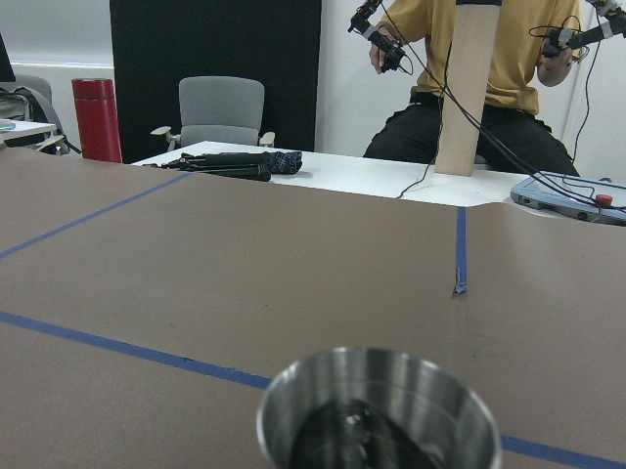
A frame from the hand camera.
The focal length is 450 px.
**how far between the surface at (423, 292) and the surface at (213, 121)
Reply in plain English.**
The distance from the surface at (423, 292) to the surface at (213, 121) is 7ft.

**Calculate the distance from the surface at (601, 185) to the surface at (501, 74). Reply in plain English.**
The distance of the surface at (601, 185) from the surface at (501, 74) is about 2ft.

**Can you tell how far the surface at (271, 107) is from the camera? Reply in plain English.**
Measured from the camera, the surface at (271, 107) is 8ft away.

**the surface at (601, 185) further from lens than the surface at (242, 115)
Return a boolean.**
False

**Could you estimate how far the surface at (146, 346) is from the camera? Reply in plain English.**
The surface at (146, 346) appears at a camera distance of 1ft.

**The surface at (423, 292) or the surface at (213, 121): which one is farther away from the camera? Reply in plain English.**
Between the surface at (213, 121) and the surface at (423, 292), the one that lies farther from the camera is the surface at (213, 121).

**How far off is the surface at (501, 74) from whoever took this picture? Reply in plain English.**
Looking through the camera, the surface at (501, 74) is about 5ft away.

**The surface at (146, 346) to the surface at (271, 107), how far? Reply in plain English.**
In the real scene, the surface at (146, 346) and the surface at (271, 107) are separated by 7ft, point to point.

